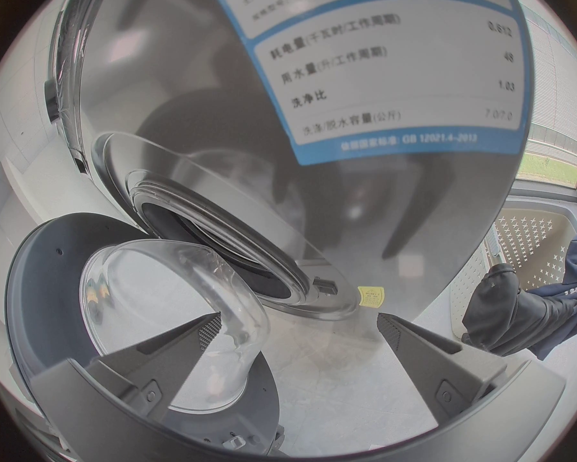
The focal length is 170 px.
Operator: depth of the point at (231, 132)
A rough figure will do. Spell it out.
Robot: fifty millimetres
Operator: How far away does the point at (308, 178) sit from the point where this was shot? A rough figure will do. Spell it out.
Robot: fifty-six millimetres
Operator: As seen in the photo, which lies farther from the camera: the point at (446, 278) or the point at (332, 371)?
Robot: the point at (332, 371)
Operator: Depth to the point at (283, 350), please. A rough figure will do. Spell it out.
Robot: five hundred forty millimetres
Operator: The point at (197, 133) — depth? A rough figure will do. Spell it out.
Robot: fifty-six millimetres
Operator: how far away is the point at (283, 350) from the point at (308, 178)
A rough figure will do. Spell it out.
Robot: six hundred sixty-six millimetres
Operator: Distance, the point at (231, 132) to the point at (171, 201)? A rough figure will do. Spell it out.
Robot: one hundred thirteen millimetres
